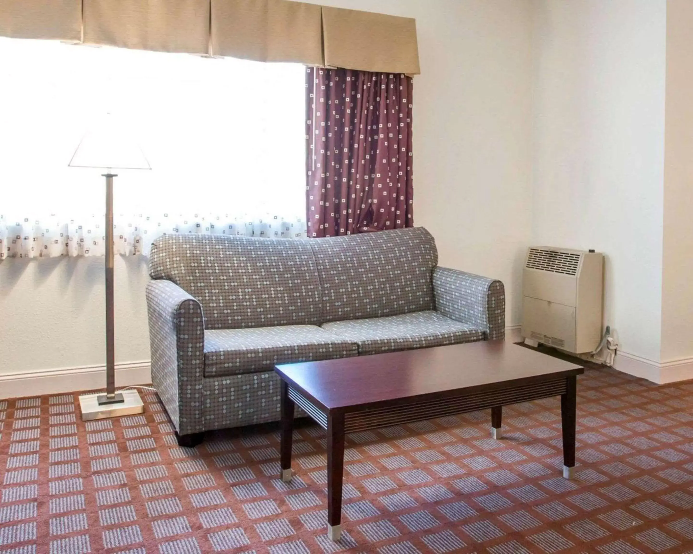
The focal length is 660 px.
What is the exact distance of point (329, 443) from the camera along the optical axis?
1.89 meters

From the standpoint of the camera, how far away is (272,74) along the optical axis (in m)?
3.56

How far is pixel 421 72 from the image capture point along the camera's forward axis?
3.98 metres

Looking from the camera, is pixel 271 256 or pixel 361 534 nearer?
pixel 361 534

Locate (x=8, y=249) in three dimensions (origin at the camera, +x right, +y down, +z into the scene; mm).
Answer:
(-1618, -133, 3139)

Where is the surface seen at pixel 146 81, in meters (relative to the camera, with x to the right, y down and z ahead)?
(-1.01, -0.99, 3.31)

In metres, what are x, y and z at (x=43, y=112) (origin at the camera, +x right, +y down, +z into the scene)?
(-1.45, -0.79, 3.13)

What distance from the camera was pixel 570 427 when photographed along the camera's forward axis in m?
2.34

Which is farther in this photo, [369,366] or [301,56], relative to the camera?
[301,56]

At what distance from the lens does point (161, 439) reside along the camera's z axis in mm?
2701

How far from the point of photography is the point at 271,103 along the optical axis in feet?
11.8

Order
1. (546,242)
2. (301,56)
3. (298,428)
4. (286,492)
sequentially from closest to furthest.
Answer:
(286,492) → (298,428) → (301,56) → (546,242)

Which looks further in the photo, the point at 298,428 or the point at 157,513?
the point at 298,428

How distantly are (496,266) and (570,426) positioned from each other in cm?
208

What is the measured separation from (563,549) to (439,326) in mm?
1376

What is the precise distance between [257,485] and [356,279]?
4.57ft

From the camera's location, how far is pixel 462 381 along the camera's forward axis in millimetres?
2143

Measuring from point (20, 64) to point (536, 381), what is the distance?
8.83 feet

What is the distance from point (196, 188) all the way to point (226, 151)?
26cm

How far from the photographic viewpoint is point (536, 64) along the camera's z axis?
14.0ft

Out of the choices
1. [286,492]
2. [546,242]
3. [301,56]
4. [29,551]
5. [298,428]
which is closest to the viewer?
[29,551]

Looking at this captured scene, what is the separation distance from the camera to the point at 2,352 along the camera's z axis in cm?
319

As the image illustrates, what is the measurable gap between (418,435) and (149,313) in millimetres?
1356
